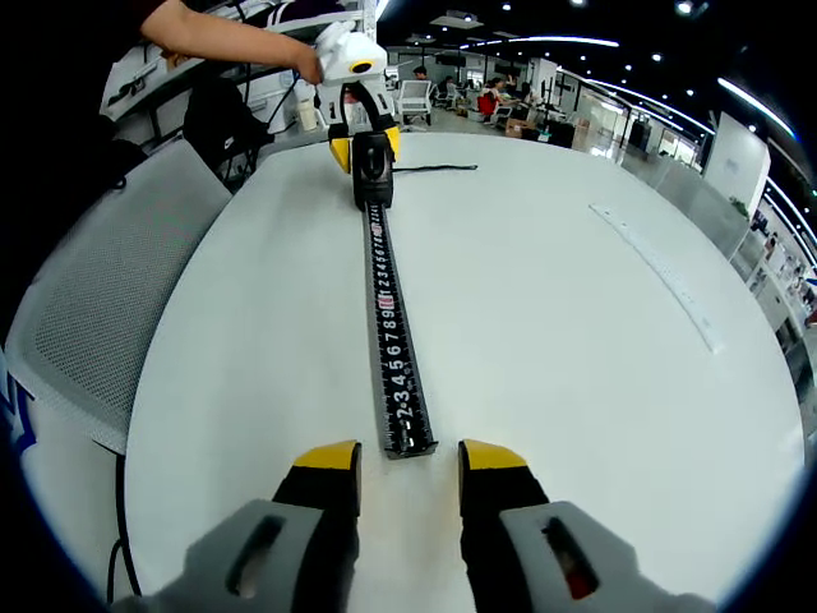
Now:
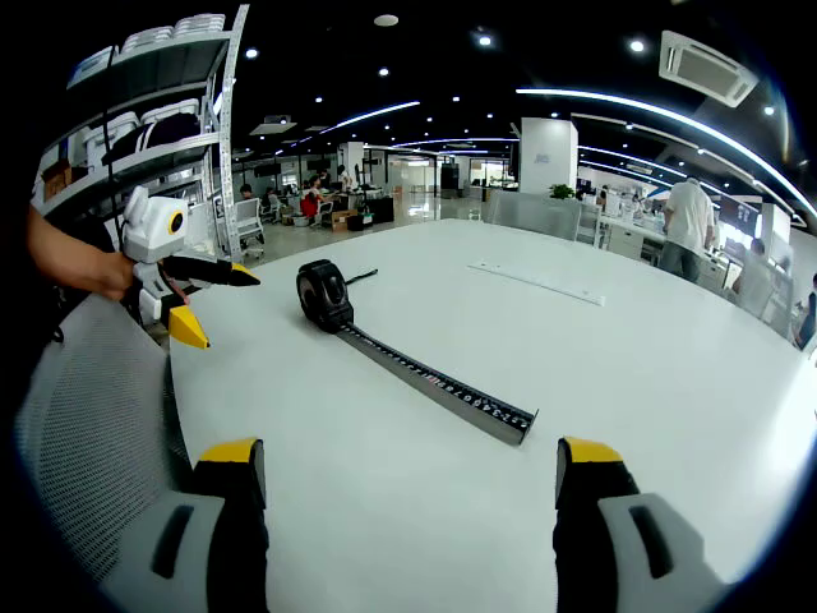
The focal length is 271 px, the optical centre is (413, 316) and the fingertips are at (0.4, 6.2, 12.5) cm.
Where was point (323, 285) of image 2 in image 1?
[360, 154]
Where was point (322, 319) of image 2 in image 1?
[356, 193]
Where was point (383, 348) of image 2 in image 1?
[384, 241]
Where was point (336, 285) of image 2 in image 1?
[371, 157]
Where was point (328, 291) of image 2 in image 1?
[363, 162]
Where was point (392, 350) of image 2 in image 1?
[391, 248]
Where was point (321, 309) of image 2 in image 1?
[357, 181]
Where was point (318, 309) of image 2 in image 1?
[356, 180]
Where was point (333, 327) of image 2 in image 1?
[363, 204]
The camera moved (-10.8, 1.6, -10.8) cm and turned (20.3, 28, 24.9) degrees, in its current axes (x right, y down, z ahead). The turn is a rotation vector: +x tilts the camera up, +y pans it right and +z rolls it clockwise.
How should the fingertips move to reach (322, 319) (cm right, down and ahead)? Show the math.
In image 1: (356, 193)
Lens distortion: small
With the camera's turn undone = (356, 193) rotated by (-20.3, -28, -24.9) degrees = (162, 350)
Shift in x = 162 - 322 = -160 px
Pixels from centre = 162 - 413 = -251 px
Depth = (focal length * move right - pixels from centre * move ahead) / shift = (271 * (-10.8) - (-251) * (-10.8)) / (-160) = (-2926.8 - 2710.8) / (-160) = -5637.6 / (-160) = 35.2 cm
Right of the camera: about -12.3 cm
Down from the camera: about 0.5 cm
From the fingertips = (right, down, depth) - fingertips = (-12.3, 0.5, 35.2) - (0.4, 6.2, 12.5) = (-12.7, -5.7, 22.7) cm
Between the fingers? no
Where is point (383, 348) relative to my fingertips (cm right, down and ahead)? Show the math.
In image 1: (384, 241)
Lens distortion: small
With the camera's turn undone = (384, 241) rotated by (-20.3, -28, -24.9) degrees = (221, 388)
Shift in x = 221 - 383 = -162 px
Pixels from centre = 221 - 413 = -192 px
Depth = (focal length * move right - pixels from centre * move ahead) / shift = (271 * (-10.8) - (-192) * (-10.8)) / (-162) = (-2926.8 - 2073.6) / (-162) = -5000.4 / (-162) = 30.9 cm
Right of the camera = (x - centre x) * depth / focal length = (383 - 413) * 30.9 / 271 = -3.4 cm
Down from the camera = (y - centre y) * depth / focal length = (348 - 316) * 30.9 / 271 = 3.6 cm
From the fingertips = (right, down, depth) - fingertips = (-3.4, 3.6, 30.9) - (0.4, 6.2, 12.5) = (-3.8, -2.6, 18.4) cm
Between the fingers? no
